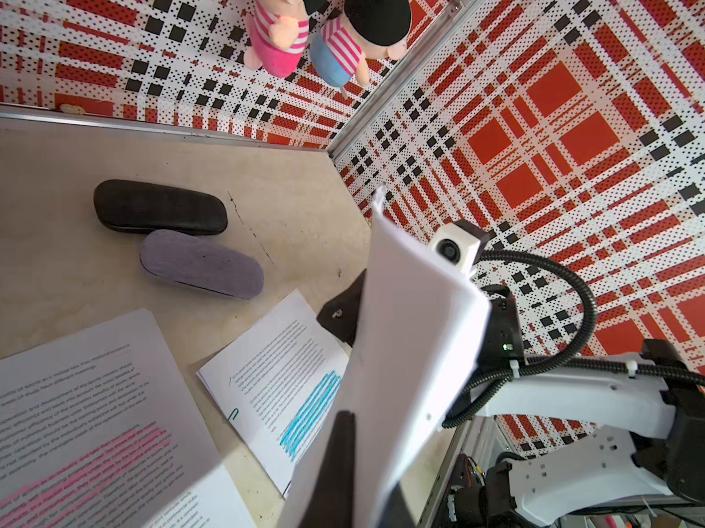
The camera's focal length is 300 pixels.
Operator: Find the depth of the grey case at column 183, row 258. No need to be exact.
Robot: approx. 15 in
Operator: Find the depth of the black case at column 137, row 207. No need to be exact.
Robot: approx. 15 in
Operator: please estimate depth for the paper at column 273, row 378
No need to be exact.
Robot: approx. 17 in
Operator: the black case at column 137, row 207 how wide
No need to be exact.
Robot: approx. 2 in
